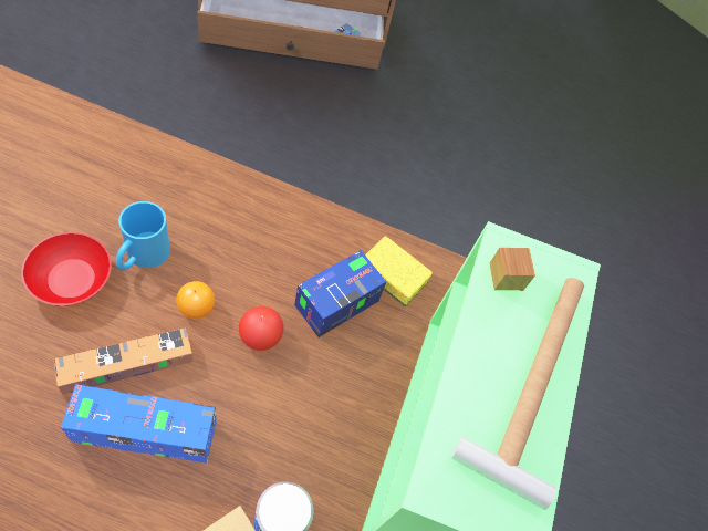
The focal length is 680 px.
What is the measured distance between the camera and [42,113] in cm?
125.7

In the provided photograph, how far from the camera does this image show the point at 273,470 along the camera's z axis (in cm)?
100.0

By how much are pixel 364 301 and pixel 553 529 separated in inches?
38.19

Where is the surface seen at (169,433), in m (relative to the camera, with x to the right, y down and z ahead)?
(-0.254, 0.231, 0.932)

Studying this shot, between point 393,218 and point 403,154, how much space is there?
0.861 ft

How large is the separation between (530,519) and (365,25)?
212.1cm

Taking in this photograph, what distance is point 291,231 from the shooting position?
1211mm

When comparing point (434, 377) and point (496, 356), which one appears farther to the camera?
point (434, 377)

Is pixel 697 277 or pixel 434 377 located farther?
pixel 697 277

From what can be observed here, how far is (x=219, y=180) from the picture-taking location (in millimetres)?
1242

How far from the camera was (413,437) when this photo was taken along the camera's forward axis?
2.926ft

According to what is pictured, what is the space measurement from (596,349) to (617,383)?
0.11 metres

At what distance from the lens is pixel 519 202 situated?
220.7cm

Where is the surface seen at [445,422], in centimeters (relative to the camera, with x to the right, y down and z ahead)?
(10.1, 17.4, 75.2)

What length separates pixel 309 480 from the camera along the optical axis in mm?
1001

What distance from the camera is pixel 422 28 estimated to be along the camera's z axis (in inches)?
100.67

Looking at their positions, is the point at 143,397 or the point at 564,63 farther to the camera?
the point at 564,63
